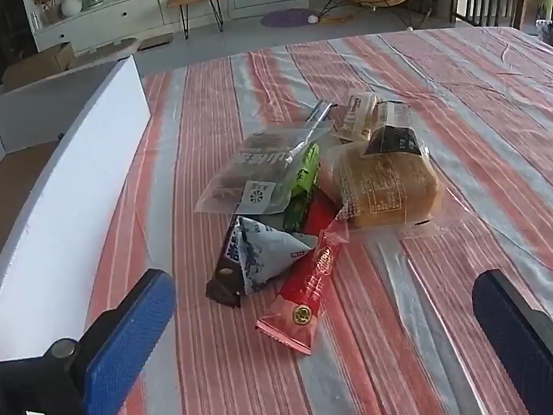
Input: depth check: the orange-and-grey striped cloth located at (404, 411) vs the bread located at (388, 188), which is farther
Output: the bread
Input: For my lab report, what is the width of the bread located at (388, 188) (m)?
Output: 0.079 m
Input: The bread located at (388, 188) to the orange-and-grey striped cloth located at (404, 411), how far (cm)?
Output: 15.7 cm
